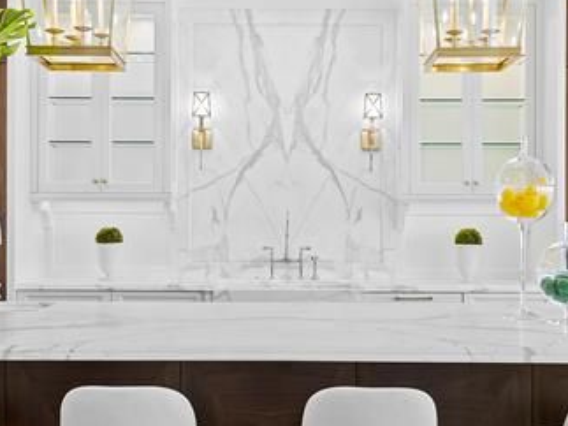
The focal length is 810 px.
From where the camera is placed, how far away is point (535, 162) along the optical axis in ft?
9.60

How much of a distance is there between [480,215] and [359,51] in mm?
1394

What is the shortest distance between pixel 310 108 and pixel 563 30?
1.71 meters

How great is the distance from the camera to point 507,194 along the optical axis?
2.93 meters

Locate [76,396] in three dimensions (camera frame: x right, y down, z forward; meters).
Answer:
(-0.54, 0.48, 2.13)

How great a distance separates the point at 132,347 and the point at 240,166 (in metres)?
3.42

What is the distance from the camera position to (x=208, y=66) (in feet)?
18.5

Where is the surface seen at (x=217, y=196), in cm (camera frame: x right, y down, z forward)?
(-46, -11, 565)

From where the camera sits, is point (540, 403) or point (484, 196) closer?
point (540, 403)

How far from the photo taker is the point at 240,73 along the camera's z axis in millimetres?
5642

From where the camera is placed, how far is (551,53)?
4920 mm

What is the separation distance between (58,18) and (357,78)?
3225mm

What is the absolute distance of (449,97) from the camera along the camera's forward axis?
524 cm

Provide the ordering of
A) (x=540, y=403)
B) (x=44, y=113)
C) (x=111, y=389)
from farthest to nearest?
(x=44, y=113) → (x=540, y=403) → (x=111, y=389)

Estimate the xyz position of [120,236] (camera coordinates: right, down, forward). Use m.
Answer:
(-1.04, 0.15, 5.18)

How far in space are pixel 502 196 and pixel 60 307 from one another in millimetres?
1778

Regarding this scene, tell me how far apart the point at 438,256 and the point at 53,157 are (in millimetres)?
2634

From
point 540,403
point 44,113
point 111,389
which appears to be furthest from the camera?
point 44,113

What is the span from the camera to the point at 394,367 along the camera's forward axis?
257 cm

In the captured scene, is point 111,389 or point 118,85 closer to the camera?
point 111,389

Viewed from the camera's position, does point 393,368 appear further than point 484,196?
No

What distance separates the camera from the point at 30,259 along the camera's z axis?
509 centimetres

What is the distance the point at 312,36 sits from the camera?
5.64 metres
